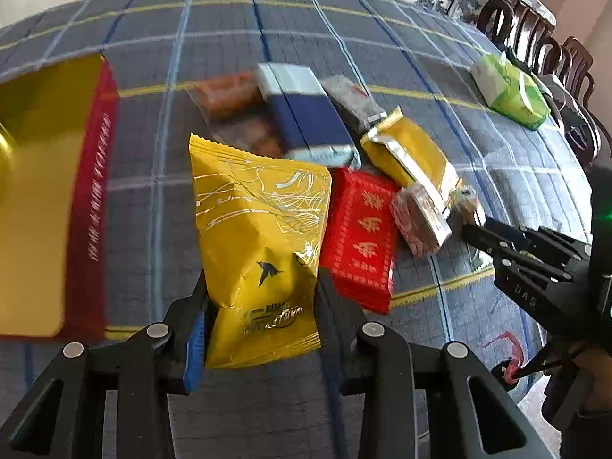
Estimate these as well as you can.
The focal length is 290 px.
true width of the yellow snack packet at (262,237) ... 4.5 centimeters
closer: the bench at (220,20) or the red tin at (93,200) ... the red tin
depth at the yellow snack packet at (262,237) ... 9.2 centimeters
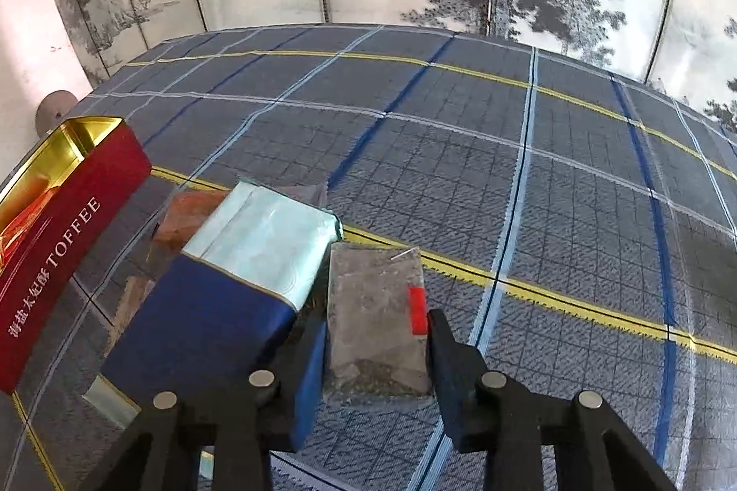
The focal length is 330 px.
true width of the grey packet at (375,320) ... 3.3 centimeters
closer: the checked cloth at (570,191) or the blue-and-silver pouch at (233,288) ... the blue-and-silver pouch
depth at the grey packet at (375,320) ... 10.6 centimeters
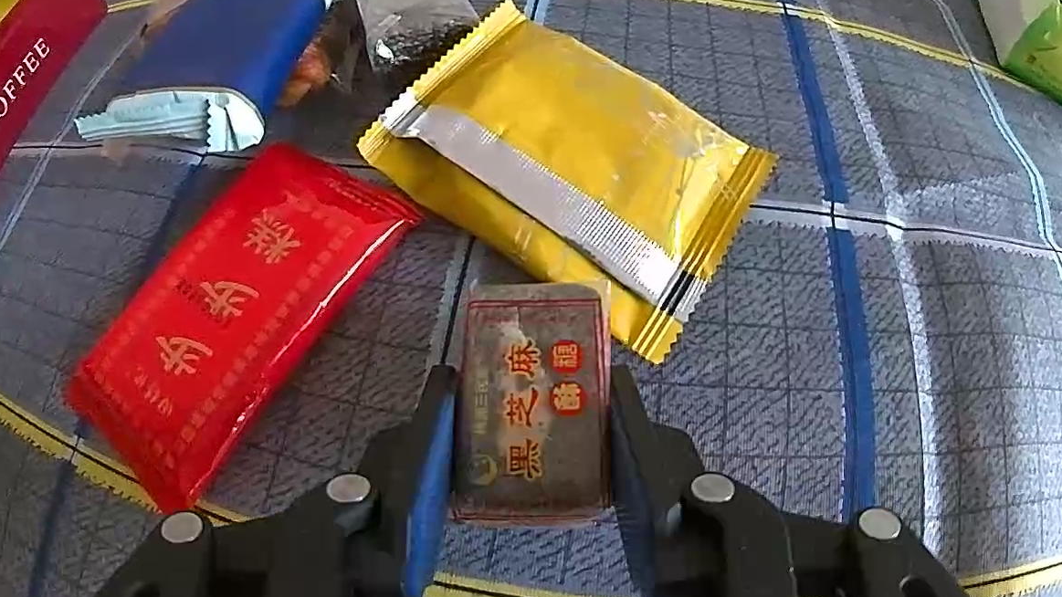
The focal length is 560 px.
true width of the brown sesame snack bar at (534,397) ... 2.8 centimeters
closer: the small dark sachet at (411,14) or the checked tablecloth at (950,333) ... the checked tablecloth
depth at the brown sesame snack bar at (534,397) ... 10.5 centimeters
